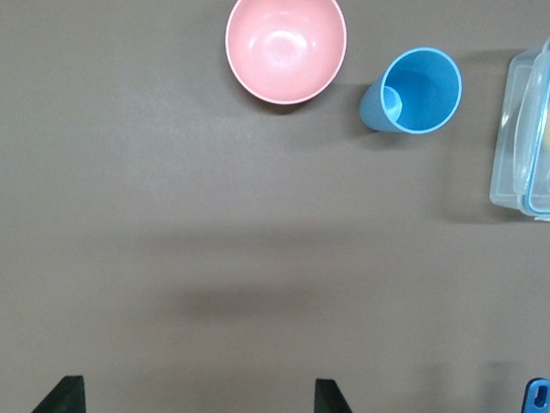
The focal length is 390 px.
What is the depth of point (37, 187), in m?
0.511
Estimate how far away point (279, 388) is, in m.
0.566
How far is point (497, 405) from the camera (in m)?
0.575
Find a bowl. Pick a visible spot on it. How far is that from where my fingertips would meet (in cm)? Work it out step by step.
Where the fingertips would meet: pixel (203, 387), depth ≈ 16.4 cm
Bowl: pixel (285, 45), depth ≈ 46.8 cm
Ahead = object depth − fingertip depth = 46.8 − 16.4 = 30.4 cm
Right of the fingertips ≈ 7.9 cm
Down from the fingertips ≈ -30.0 cm
Total distance = √(ahead² + right² + down²) = √(30.4² + 7.9² + (-30.0)²) = 43.4 cm
